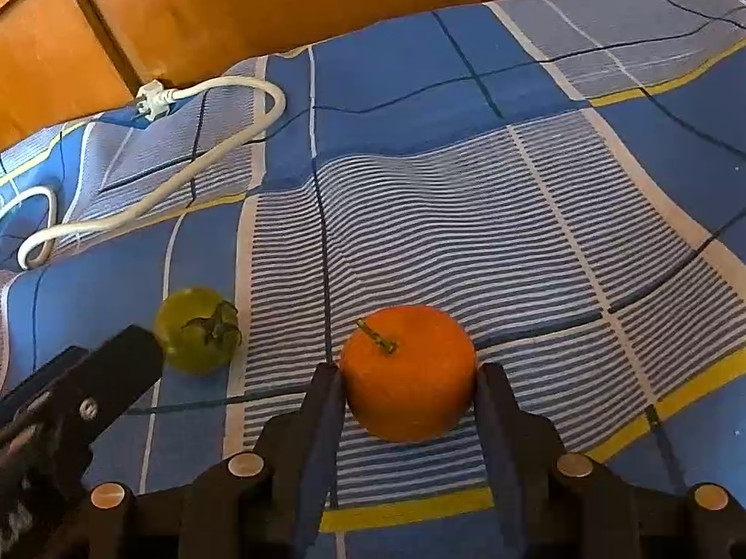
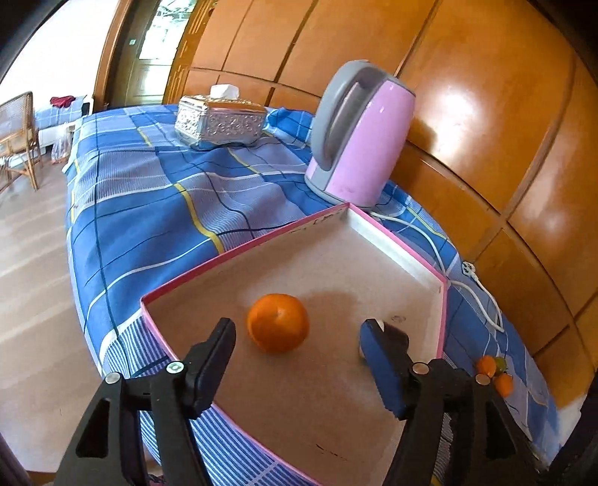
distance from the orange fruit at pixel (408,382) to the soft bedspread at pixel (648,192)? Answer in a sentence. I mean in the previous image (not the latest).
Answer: The vector from the orange fruit at pixel (408,382) to the soft bedspread at pixel (648,192) has a length of 125 millimeters.
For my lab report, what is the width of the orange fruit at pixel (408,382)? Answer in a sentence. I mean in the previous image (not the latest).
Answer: The true width of the orange fruit at pixel (408,382) is 34 millimeters.
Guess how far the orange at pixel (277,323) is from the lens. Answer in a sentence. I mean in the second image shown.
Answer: The z-distance from the camera to the orange at pixel (277,323) is 138 millimeters.
